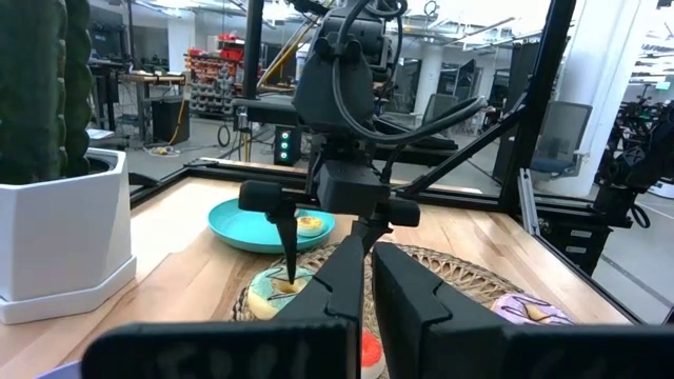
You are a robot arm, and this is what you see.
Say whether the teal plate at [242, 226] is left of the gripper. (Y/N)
Y
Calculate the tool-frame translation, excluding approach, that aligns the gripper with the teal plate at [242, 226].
The gripper should go 5.4 inches to the left and 5.4 inches down.
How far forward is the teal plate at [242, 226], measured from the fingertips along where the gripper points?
It's 12.0 inches.
